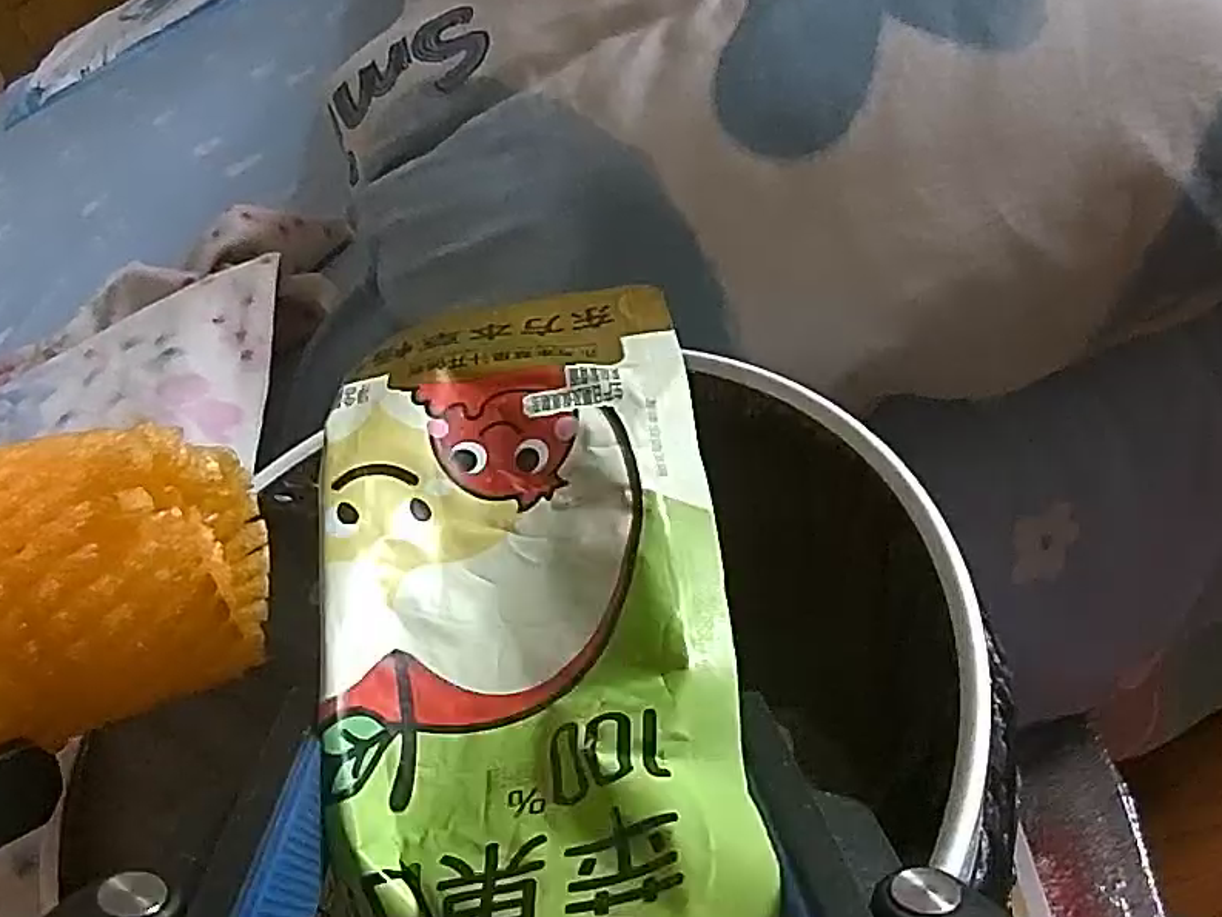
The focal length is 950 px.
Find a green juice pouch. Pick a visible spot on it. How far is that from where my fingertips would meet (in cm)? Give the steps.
Where the fingertips would meet: pixel (527, 729), depth ~ 12.9 cm
Green juice pouch: pixel (553, 874), depth ~ 9.4 cm
Ahead = object depth - fingertip depth = 9.4 - 12.9 = -3.5 cm
Right of the fingertips ~ 0.3 cm
Down from the fingertips ~ 0.7 cm
Total distance = sqrt(ahead**2 + right**2 + down**2) = sqrt((-3.5)**2 + 0.3**2 + 0.7**2) = 3.6 cm
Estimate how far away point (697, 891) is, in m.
0.09
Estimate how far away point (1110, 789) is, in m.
0.44
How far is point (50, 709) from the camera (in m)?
0.15
